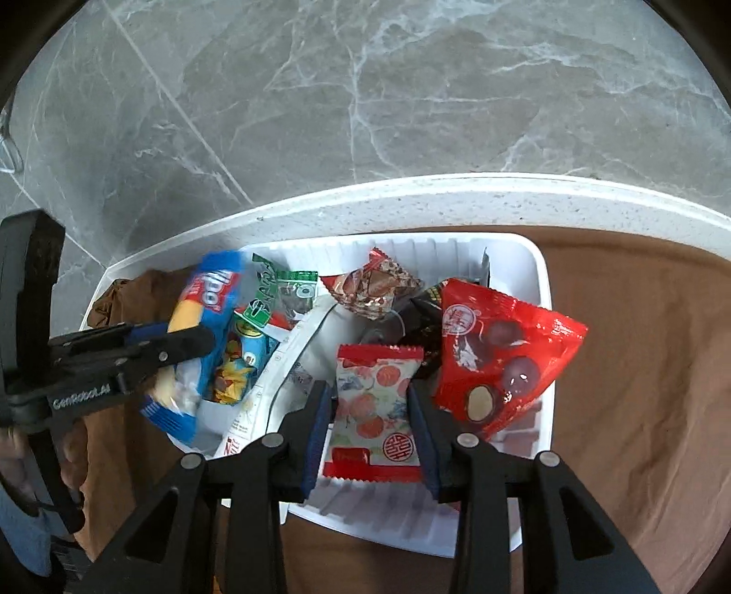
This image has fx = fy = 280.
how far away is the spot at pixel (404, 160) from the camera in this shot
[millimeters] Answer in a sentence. The spot at pixel (404, 160) appears at a camera distance of 166 millimeters.
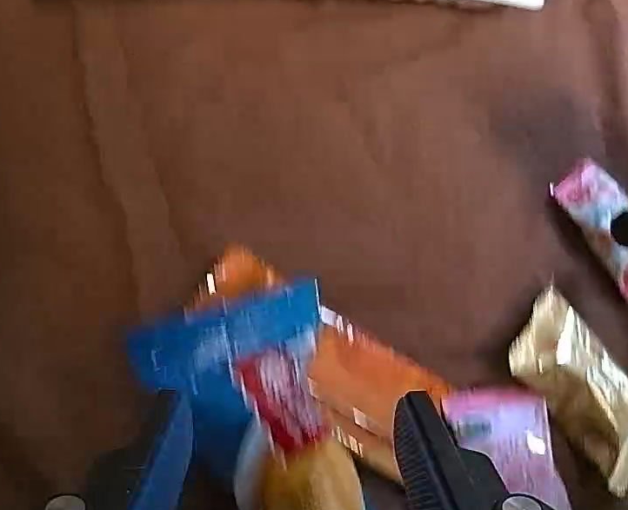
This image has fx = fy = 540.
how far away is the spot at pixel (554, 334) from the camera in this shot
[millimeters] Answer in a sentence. The spot at pixel (554, 334) appears at a camera distance of 228 millimeters.
